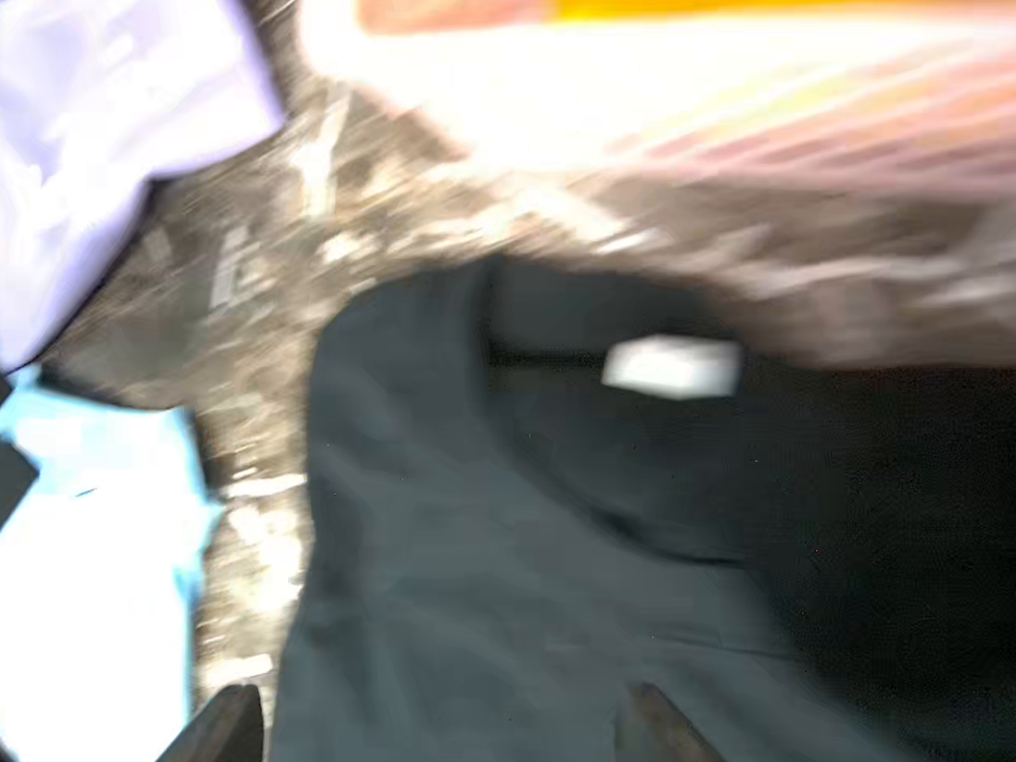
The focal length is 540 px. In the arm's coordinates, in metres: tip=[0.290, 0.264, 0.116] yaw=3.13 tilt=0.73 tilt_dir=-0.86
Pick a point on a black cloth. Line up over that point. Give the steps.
Black cloth: pixel (892, 563)
Where the gripper would land: (583, 577)
Gap right in the image ≈ 0.081 m
Gap up in the image ≈ 0.014 m
Image right, in the arm's axes = (cos(yaw), sin(yaw)) = (cos(3.13), sin(3.13)) = (-1.000, 0.012)
Image up, in the arm's axes = (-sin(yaw), cos(yaw)) = (-0.012, -1.000)
Move = gap right × image right + gap up × image up = 0.081 × (-1.000, 0.012) + 0.014 × (-0.012, -1.000) = (-0.081, -0.013) m
New position = tip + move = (0.290, 0.264) + (-0.081, -0.013) = (0.209, 0.251) m
Length of the move = √((-0.081)² + (-0.013)²) = 0.082 m
Lined up already (within 0.02 m)? 0.082 ≥ 0.02, so no
